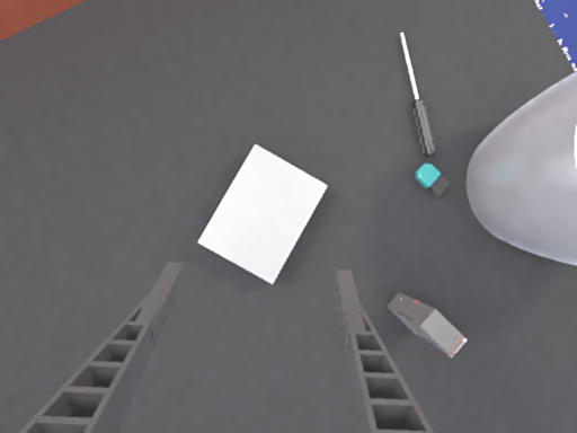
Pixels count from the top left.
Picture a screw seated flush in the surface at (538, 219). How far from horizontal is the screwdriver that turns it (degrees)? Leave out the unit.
4
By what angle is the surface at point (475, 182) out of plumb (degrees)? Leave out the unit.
14
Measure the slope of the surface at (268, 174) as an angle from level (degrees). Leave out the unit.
0
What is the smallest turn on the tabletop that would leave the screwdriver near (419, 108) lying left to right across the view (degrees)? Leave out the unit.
77
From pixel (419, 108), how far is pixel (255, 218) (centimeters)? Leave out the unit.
23.4
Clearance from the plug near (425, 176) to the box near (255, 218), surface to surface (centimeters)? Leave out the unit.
11.4
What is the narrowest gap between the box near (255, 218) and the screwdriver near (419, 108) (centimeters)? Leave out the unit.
13.0
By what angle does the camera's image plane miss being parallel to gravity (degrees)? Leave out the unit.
85
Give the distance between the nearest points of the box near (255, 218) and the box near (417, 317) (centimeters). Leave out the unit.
13.4
